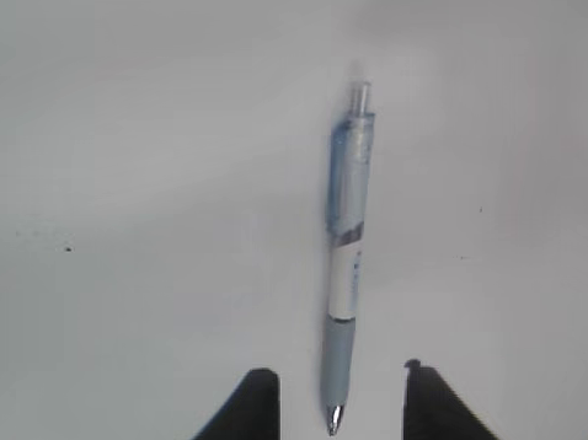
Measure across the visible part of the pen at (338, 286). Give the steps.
Real size ≈ 14.4 cm
Endpoints: (326, 420), (357, 82)
Apparent size = √((357 - 326)² + (420 - 82)²) = 339 px
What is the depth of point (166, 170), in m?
0.232
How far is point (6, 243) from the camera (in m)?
0.232
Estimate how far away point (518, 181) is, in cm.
25.3
